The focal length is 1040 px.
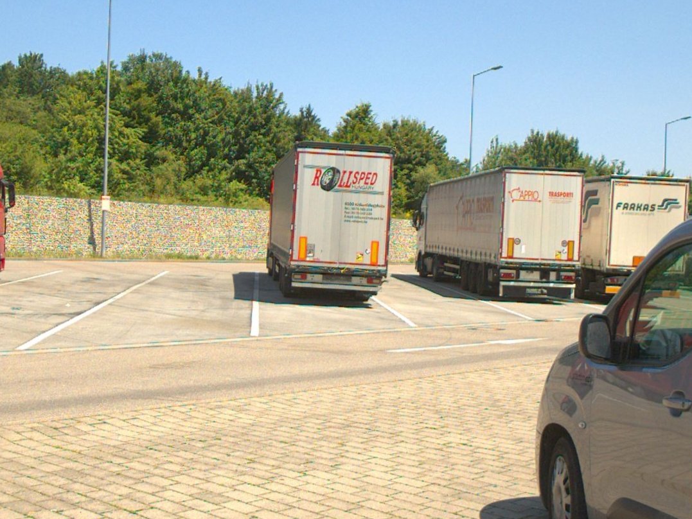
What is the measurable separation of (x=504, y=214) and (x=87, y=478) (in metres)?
27.1

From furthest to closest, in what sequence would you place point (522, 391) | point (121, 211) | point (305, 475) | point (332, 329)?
point (121, 211), point (332, 329), point (522, 391), point (305, 475)

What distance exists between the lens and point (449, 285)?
131 feet

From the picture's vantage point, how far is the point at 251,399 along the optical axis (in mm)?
9327

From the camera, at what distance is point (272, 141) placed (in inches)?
2396

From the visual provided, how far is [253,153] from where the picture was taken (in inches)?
2343

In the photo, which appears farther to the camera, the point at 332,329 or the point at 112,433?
the point at 332,329

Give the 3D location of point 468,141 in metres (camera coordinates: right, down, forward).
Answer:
(8.17, -7.53, 69.98)

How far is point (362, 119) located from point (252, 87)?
32.0 ft

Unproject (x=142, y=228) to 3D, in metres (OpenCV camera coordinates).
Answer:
(-9.89, -1.42, 49.82)

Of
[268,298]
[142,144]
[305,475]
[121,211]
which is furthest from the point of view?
[142,144]

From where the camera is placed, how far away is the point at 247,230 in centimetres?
5529

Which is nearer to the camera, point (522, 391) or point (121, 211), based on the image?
point (522, 391)

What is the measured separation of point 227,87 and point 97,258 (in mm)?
19002

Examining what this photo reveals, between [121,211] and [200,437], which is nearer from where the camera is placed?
[200,437]

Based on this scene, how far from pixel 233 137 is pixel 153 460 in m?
53.6

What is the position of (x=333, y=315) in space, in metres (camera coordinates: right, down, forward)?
(-0.29, 1.23, 24.13)

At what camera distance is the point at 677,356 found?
14.3 feet

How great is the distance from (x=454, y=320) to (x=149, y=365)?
1205 centimetres

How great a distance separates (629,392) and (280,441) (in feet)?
11.5

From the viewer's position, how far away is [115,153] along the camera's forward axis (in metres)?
52.1

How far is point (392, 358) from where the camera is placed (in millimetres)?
14999

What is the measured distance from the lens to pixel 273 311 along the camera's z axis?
24.4 meters
